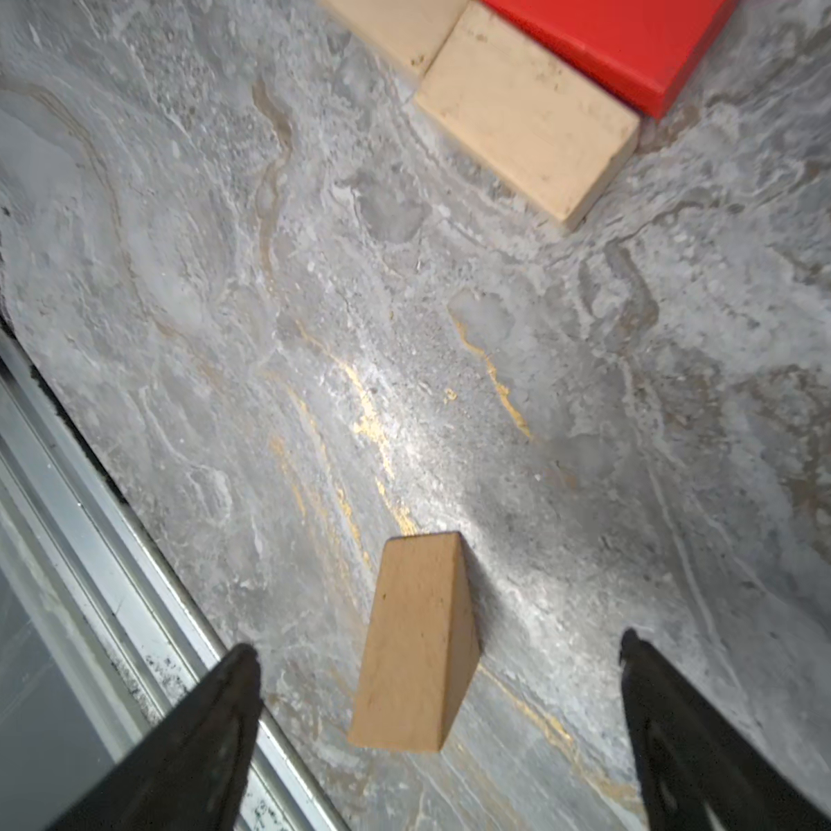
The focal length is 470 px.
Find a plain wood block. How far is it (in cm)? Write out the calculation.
Position in the image: (541, 125)
Endpoints: (439, 51), (611, 178)
Size in pixels = √((611 − 439)² + (178 − 51)²) = 214 px
Real size ≈ 6.1 cm
Depth = focal length × real size ÷ size in pixels = 470 × 6.1 ÷ 214 = 13.4 cm
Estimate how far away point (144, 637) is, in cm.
20.5
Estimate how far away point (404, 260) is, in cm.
15.5
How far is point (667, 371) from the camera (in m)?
0.130
